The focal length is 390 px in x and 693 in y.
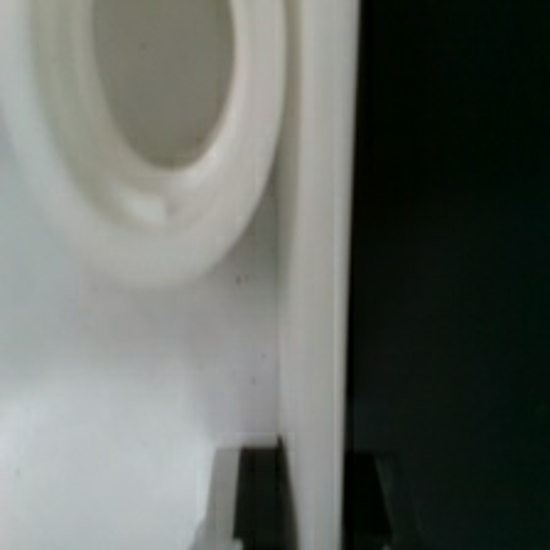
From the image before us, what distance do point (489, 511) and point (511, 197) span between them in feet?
0.17

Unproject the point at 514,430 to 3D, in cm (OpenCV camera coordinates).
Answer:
(6.6, 2.5, 11.0)

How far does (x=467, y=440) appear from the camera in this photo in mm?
108

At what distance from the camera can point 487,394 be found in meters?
0.11

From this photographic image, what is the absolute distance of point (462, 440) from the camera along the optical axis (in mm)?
107

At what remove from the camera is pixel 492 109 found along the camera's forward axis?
0.298 ft

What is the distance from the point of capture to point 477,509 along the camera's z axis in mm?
113

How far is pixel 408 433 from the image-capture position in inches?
4.10

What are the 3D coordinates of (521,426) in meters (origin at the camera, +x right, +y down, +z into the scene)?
(0.068, 0.025, 0.110)

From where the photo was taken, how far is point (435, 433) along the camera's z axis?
106 mm

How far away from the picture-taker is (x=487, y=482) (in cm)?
11.1
